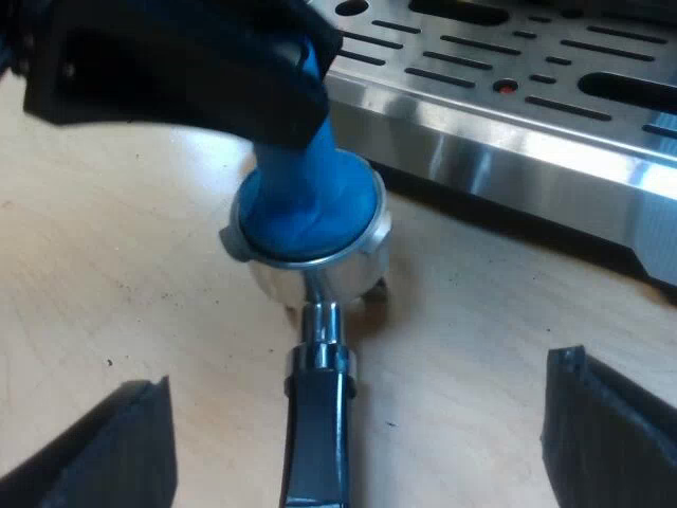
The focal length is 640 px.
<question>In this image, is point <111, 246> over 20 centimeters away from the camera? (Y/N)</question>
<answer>Y.</answer>
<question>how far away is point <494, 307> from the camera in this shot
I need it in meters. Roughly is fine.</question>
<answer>0.27 meters.</answer>
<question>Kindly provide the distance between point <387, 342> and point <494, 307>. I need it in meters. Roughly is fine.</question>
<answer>0.05 meters.</answer>
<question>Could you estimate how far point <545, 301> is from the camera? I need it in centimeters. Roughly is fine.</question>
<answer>27 centimeters.</answer>
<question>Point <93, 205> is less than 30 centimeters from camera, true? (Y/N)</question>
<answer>N.</answer>
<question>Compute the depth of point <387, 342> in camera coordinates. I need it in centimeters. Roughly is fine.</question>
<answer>27 centimeters.</answer>
